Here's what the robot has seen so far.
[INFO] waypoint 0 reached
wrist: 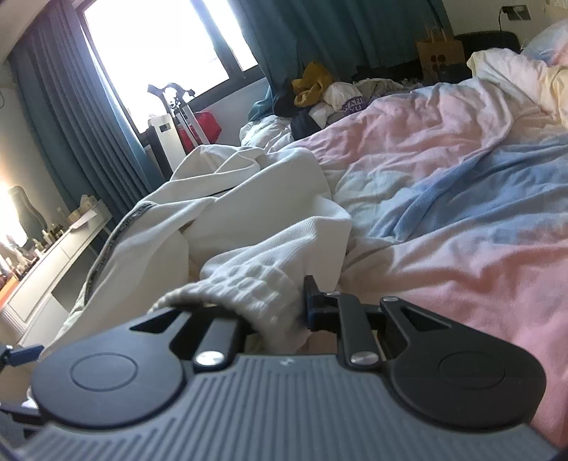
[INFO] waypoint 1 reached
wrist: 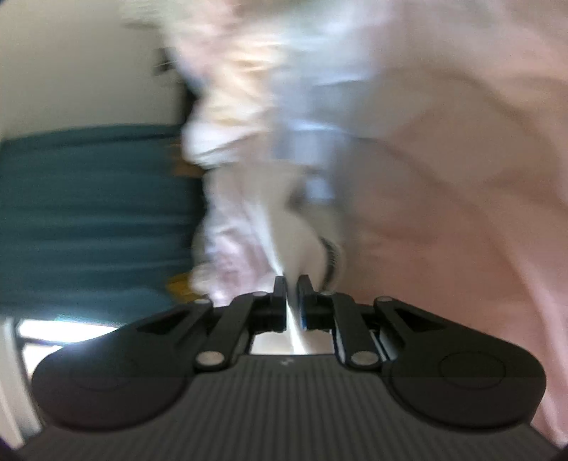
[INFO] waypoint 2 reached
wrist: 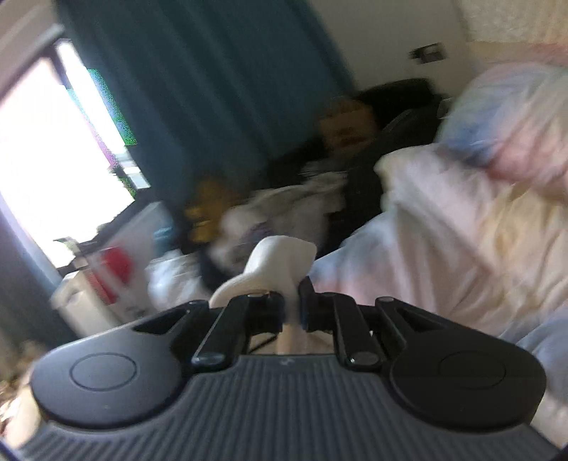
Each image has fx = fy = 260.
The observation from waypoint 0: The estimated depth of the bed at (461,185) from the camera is 28.0 centimeters.
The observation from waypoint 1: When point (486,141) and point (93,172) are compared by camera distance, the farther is point (93,172).
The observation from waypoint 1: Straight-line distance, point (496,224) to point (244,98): 37.9 centimeters.
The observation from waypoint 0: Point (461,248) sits 20.5 centimeters from the camera.
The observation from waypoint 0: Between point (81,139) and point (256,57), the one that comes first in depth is point (256,57).
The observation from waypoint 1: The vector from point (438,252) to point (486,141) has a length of 8.6 centimeters.
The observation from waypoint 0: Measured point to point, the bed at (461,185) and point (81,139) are 217.3 centimeters apart.
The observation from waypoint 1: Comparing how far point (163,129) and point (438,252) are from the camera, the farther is point (163,129).
